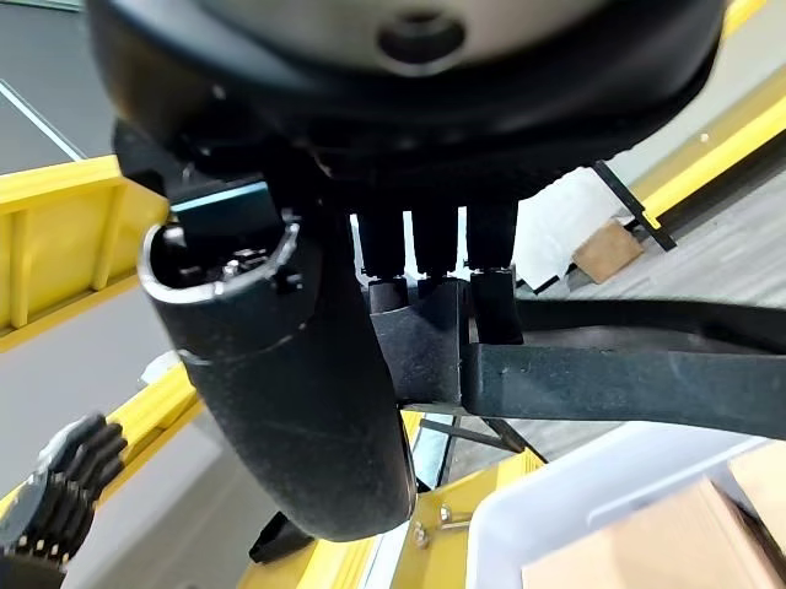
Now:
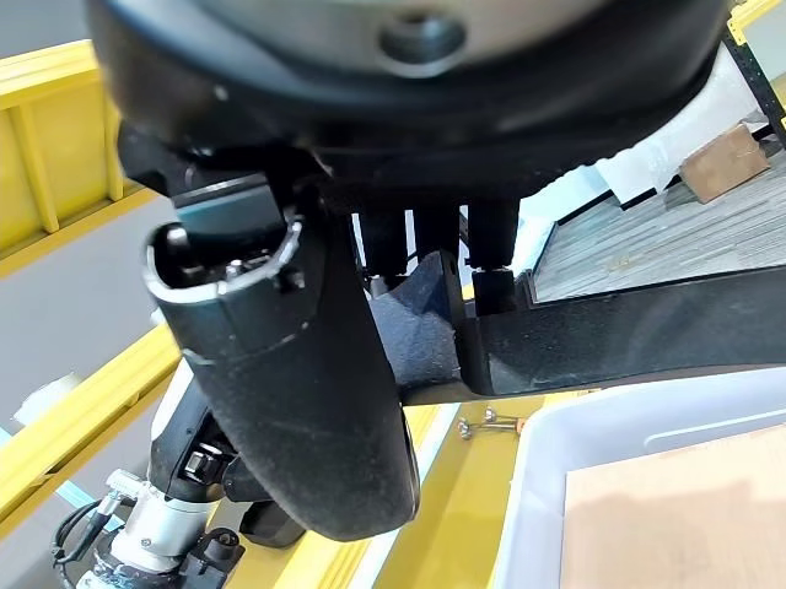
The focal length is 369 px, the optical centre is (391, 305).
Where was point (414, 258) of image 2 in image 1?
hidden
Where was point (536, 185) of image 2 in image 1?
on the gripper
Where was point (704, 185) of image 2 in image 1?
[595, 269]
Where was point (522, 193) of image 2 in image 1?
on the gripper
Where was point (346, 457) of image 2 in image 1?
on the gripper
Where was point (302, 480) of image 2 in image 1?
on the gripper
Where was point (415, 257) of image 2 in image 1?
hidden
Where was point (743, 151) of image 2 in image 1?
[620, 240]
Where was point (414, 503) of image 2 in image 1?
on the gripper
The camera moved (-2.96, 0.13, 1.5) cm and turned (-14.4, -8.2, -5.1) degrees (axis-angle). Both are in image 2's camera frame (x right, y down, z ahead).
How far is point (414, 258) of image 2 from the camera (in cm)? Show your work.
Same point in image 1: hidden, so can't triangulate
Estimated depth: about 13.9 cm
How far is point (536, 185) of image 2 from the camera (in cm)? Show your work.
Same point in image 1: it moves with the camera, so can't triangulate
Estimated depth: about 8.2 cm
